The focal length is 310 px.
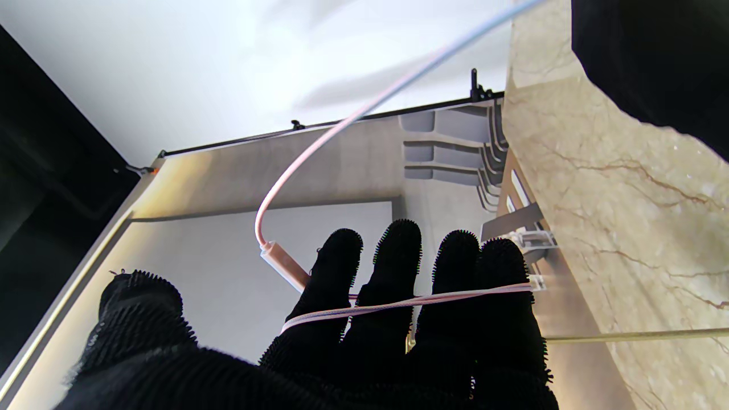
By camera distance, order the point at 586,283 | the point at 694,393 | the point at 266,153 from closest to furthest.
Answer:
the point at 694,393 → the point at 586,283 → the point at 266,153

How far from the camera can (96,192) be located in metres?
2.027

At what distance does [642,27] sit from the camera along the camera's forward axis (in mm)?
72

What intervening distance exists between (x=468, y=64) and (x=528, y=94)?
96.9 centimetres

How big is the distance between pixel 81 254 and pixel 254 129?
1350mm

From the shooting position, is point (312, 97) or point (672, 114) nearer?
point (672, 114)

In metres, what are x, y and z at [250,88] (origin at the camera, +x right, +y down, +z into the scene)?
(-0.556, -0.671, 1.639)

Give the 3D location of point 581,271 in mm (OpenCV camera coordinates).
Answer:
(356, 88, 489)

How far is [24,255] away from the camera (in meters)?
1.665

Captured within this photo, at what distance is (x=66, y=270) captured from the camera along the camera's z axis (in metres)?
1.846

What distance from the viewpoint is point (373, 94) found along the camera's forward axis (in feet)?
5.265

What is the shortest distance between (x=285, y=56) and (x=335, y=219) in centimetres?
110.9

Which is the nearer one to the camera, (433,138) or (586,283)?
(586,283)

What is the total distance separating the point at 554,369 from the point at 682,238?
0.888 feet

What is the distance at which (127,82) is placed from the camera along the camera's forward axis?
169.3 centimetres

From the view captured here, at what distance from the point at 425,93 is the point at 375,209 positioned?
1043 mm

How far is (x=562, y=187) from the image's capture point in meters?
0.517

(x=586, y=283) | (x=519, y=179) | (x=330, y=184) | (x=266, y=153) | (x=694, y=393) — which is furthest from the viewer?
(x=266, y=153)

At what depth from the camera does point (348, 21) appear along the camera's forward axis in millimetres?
1378

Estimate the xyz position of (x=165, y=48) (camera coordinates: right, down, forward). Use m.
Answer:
(-0.940, -0.826, 1.526)

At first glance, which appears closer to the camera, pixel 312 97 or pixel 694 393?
pixel 694 393

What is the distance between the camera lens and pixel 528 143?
25.36 inches

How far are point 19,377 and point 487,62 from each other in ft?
6.113
